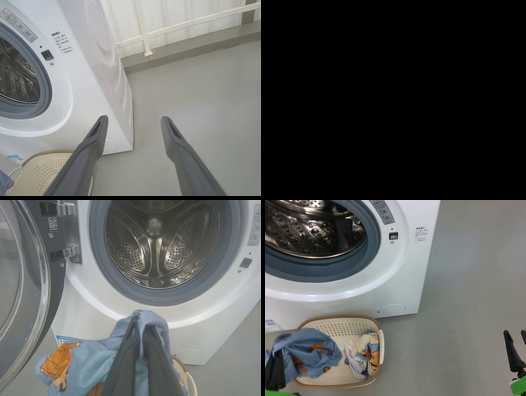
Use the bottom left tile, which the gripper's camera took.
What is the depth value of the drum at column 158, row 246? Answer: approx. 0.56 meters
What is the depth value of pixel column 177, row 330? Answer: approx. 0.40 meters
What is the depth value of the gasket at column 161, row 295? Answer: approx. 0.36 meters
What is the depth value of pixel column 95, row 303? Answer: approx. 0.36 meters
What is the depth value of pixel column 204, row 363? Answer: approx. 0.53 meters
